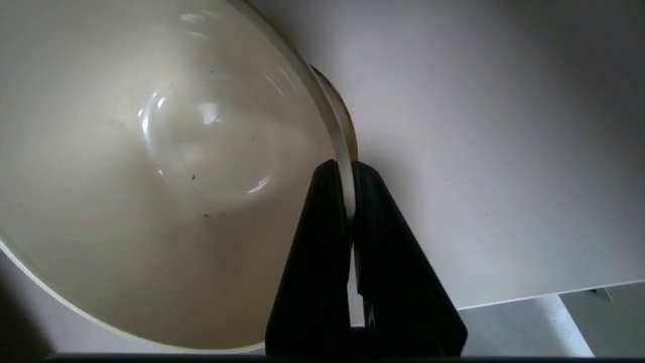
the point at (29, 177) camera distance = 162 millimetres
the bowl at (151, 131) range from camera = 190 millimetres
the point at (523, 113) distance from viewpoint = 183 millimetres
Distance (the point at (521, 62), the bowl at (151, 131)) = 217 millimetres
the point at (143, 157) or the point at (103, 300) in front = the point at (103, 300)
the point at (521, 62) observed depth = 187 millimetres
